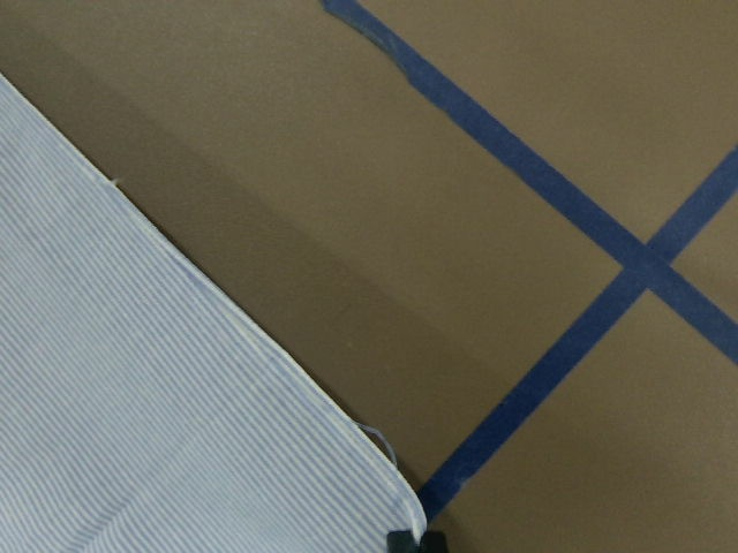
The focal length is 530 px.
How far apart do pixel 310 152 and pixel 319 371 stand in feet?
0.26

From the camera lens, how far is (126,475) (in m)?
0.19

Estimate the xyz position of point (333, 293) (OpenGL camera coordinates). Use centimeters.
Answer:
(-1.3, -0.6, -18.8)

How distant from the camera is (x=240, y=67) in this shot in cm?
19.4

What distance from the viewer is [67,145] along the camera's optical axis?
20.0 cm

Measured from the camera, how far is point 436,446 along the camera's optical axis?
0.597 ft

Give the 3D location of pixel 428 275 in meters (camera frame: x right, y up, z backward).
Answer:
(0.020, 0.000, -0.184)

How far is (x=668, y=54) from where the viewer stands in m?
0.18

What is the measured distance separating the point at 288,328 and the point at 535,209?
95 mm

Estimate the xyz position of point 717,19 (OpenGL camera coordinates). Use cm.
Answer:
(11.6, 8.6, -17.7)

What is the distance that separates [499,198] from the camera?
0.599 feet

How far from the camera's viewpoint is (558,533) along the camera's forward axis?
0.18 meters

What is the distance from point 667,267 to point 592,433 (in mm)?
60

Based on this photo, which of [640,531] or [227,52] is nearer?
[640,531]

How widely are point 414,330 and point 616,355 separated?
6.7cm

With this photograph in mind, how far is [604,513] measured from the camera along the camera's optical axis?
17.5 centimetres

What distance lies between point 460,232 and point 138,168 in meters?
0.12

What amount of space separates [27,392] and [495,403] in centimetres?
16.9

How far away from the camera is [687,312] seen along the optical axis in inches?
6.87
